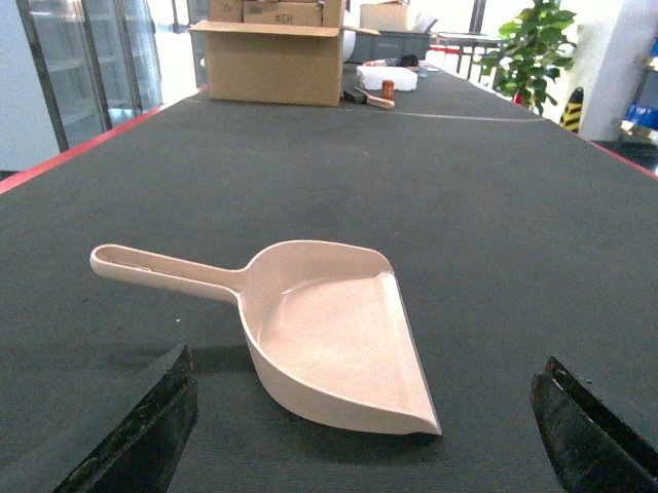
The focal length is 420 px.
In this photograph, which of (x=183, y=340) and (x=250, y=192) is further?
(x=250, y=192)

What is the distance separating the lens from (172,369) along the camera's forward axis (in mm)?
88

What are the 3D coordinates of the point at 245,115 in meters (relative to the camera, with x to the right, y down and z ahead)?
(-0.323, -0.470, 1.399)

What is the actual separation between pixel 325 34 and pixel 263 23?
0.262 metres

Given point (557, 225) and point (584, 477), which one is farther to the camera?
point (557, 225)

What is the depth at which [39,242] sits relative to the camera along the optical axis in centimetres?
53.4

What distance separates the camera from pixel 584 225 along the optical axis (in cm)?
63.4

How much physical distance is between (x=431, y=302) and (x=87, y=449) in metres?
0.411

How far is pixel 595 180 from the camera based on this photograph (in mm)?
818

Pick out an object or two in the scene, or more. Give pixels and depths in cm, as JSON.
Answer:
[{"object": "tray", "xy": [329, 329], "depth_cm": 39.9}]

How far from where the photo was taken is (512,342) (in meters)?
0.396

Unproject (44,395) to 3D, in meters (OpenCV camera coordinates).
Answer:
(-0.233, 0.114, 0.319)

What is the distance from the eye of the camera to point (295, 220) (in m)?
0.629

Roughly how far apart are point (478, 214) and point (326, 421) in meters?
0.478

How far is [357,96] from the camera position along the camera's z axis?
5.287 feet

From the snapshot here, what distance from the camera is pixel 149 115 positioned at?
1.270 m

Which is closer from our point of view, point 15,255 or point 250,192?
point 15,255

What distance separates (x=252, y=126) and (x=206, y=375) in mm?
1038
